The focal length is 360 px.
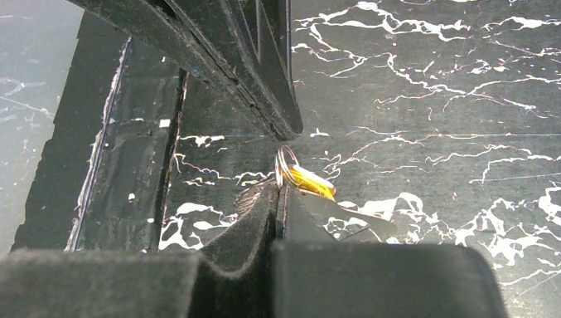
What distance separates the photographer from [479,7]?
35.7 centimetres

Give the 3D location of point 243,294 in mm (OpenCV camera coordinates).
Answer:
(-5, 18, 50)

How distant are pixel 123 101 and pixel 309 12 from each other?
0.697ft

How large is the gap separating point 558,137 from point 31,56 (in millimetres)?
529

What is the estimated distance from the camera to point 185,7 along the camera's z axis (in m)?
0.115

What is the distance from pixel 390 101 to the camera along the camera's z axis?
327mm

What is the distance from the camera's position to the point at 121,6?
0.114 metres

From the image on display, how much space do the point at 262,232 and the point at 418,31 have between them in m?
0.334

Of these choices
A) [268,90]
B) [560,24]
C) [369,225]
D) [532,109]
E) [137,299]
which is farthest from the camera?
[560,24]

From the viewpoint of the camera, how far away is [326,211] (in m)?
0.295

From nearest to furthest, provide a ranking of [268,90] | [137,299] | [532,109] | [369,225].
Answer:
[137,299] → [268,90] → [369,225] → [532,109]

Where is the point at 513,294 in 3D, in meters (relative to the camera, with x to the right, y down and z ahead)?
(0.171, 0.099, 0.255)

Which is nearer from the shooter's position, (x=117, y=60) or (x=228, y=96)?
(x=228, y=96)

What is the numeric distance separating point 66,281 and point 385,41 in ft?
1.209

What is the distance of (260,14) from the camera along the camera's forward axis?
0.475 feet

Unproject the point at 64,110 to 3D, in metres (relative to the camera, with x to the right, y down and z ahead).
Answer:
(-0.214, -0.049, 0.363)

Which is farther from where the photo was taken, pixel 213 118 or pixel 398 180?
pixel 213 118

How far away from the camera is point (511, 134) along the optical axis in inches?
11.86

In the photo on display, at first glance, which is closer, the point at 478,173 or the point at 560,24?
the point at 478,173

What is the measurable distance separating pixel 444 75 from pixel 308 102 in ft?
0.434

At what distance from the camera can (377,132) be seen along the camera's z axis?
31.7 cm

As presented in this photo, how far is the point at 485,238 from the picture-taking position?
0.893ft

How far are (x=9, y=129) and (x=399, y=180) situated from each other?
37.5 cm
